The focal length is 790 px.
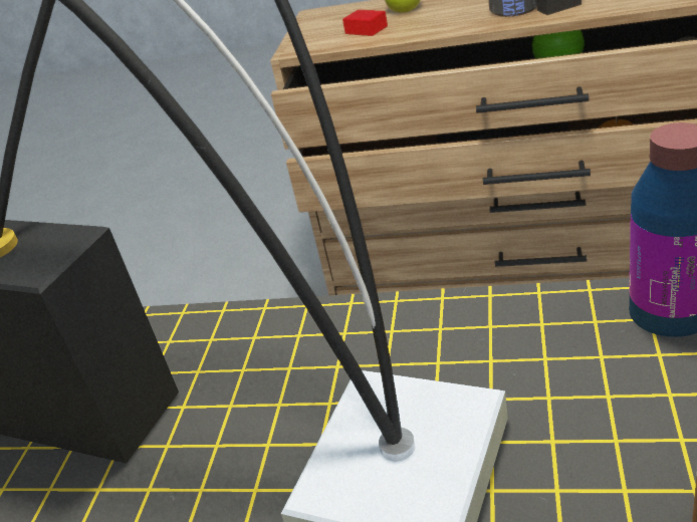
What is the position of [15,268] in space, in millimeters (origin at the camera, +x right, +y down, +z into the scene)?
(-179, 4, 418)

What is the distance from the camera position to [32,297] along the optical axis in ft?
1.316

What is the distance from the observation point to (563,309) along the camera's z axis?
1.686 feet

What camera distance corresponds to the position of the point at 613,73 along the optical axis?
3.562 ft

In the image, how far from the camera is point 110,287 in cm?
44.5

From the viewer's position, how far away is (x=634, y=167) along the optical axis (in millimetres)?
1152

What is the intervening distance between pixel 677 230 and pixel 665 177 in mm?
30

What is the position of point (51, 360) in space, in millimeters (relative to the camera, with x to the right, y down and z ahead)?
(-164, 55, 431)

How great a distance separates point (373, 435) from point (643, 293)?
0.185 meters

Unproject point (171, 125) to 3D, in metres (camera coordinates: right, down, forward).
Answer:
(-0.591, -0.450, 2.602)

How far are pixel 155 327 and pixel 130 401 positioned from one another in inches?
4.61

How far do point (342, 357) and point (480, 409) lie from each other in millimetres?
86

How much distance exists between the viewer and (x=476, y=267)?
4.652ft

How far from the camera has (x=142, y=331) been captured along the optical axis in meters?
0.474

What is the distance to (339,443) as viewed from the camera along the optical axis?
421mm

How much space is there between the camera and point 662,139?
42.6 centimetres

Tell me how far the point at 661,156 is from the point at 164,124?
7.768ft
